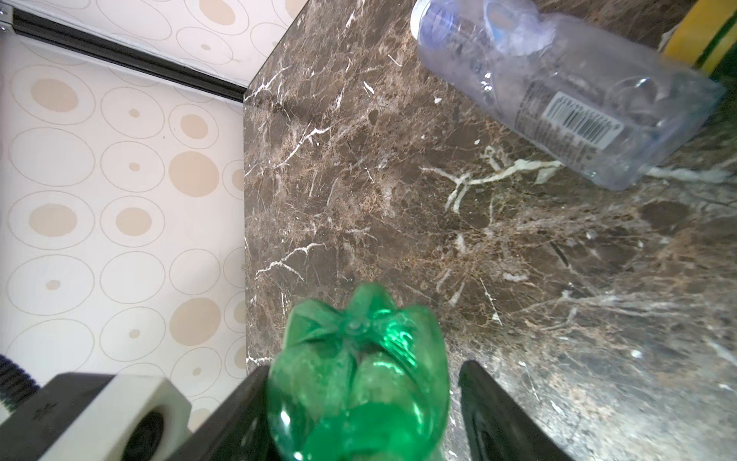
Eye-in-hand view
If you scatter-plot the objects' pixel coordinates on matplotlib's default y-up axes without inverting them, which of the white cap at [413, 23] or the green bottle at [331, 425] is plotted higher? the green bottle
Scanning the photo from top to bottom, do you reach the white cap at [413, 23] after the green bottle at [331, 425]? no
